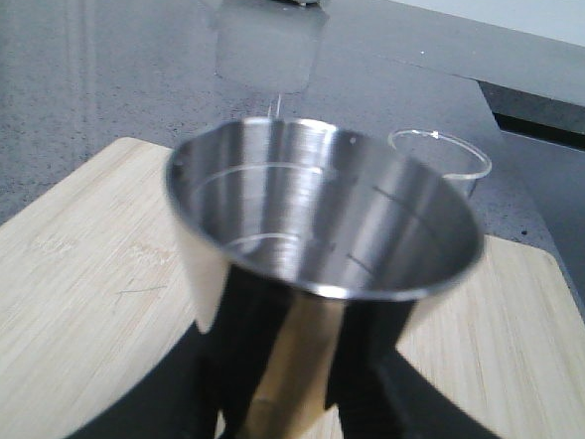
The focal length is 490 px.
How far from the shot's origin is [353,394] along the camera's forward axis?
0.09 metres

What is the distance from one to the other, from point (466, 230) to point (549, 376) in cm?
16.7

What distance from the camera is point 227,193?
9.9 centimetres

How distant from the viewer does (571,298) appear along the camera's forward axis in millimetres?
264

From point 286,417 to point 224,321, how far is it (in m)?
0.03

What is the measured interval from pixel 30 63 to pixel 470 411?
443 millimetres

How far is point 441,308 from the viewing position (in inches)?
9.30

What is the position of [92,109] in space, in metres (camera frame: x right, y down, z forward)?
(-0.156, -0.086, 0.382)

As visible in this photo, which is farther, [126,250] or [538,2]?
[538,2]

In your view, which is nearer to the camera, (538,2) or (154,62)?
(154,62)

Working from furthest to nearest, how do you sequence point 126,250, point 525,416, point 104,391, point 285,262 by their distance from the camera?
point 126,250 > point 525,416 > point 104,391 > point 285,262

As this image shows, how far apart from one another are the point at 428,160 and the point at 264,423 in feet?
0.62

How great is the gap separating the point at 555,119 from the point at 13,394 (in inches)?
29.69

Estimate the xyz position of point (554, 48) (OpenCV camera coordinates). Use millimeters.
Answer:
(579, -379, 1090)

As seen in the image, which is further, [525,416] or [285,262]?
[525,416]

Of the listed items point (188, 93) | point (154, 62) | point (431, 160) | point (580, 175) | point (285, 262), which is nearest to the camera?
point (285, 262)

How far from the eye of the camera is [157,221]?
0.25 meters

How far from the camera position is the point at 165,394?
0.07 meters

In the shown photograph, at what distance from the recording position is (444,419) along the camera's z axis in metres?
0.07

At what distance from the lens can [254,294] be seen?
5.9 centimetres

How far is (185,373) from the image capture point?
79mm

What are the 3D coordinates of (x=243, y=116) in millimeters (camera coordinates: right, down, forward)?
(-43, -91, 430)
